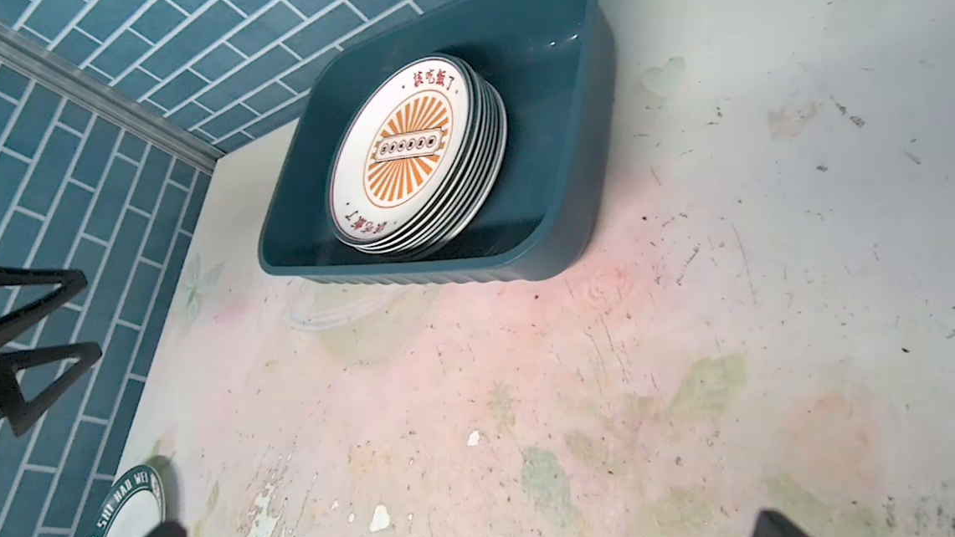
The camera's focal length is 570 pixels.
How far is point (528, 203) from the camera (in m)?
0.461
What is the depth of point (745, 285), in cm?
33.7
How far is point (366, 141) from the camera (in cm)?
55.8
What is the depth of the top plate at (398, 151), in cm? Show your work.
Actual span: about 17.6 cm
Edge pixels: (341, 232), (459, 64)
Apparent span = sqrt((459 - 341)^2 + (232 - 64)^2) = 205 px
Depth = focal length * actual span / apparent span = 570 * 17.6 / 205 = 48.9 cm
